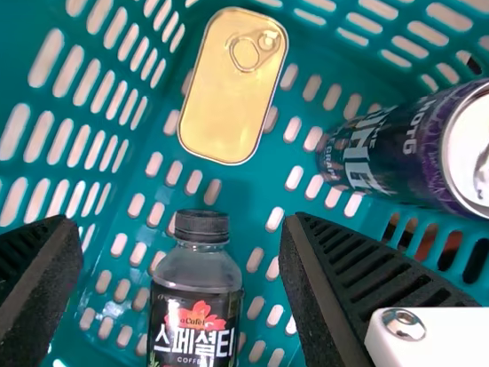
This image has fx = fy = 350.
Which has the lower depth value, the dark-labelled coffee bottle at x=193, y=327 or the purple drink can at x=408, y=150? purple drink can
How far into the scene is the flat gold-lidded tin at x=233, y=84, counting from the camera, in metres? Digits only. 0.230
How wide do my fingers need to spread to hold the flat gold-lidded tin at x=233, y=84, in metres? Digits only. 0.055
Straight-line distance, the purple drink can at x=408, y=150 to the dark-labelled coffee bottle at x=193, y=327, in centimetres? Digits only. 16.1
